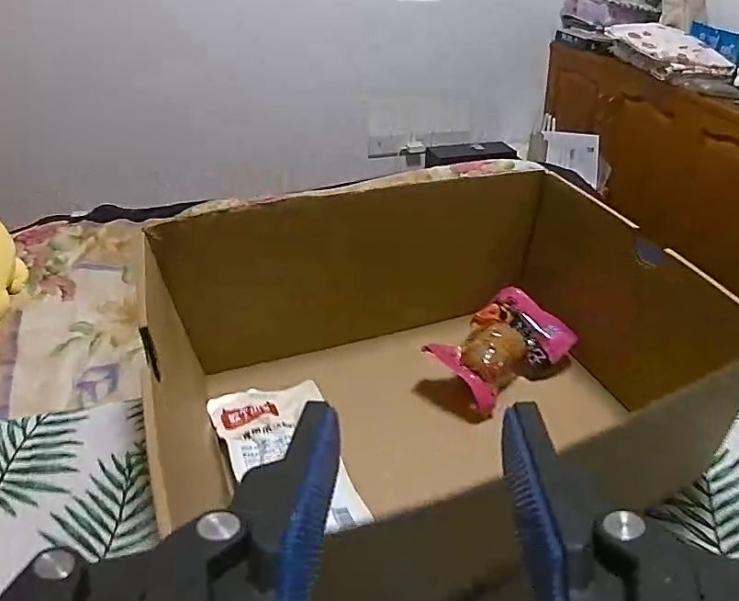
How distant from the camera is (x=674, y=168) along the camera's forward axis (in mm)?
1569

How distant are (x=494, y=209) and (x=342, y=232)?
12.1 centimetres

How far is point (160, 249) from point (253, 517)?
0.29 metres

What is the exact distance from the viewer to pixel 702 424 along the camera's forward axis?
0.831 feet

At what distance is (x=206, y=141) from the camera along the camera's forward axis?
187.3 cm

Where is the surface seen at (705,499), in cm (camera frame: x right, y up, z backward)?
(21.2, -13.2, -30.1)

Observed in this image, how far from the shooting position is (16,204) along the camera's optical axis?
1.74m

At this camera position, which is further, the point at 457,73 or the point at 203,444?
the point at 457,73

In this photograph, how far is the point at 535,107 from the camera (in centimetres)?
219.7

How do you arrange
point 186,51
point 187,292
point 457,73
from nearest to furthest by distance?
1. point 187,292
2. point 186,51
3. point 457,73

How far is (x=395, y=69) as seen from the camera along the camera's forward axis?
1937mm

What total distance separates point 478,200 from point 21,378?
72.3 cm

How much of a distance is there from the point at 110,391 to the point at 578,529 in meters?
0.80

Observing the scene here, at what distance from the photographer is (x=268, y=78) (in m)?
1.82

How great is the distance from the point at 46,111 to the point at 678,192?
6.895 feet

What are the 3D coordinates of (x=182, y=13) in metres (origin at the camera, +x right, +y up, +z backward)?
(-0.629, 0.915, -1.594)

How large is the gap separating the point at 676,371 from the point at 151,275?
12.83 inches

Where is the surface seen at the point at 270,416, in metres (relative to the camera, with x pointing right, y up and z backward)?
(-0.065, -0.075, -0.357)

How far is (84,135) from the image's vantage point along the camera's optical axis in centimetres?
170.5

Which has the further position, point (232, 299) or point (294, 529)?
point (232, 299)

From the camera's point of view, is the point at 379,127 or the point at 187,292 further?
the point at 379,127

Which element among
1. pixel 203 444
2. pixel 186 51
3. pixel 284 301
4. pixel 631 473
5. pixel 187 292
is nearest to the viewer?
pixel 631 473

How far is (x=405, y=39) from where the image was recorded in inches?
74.19
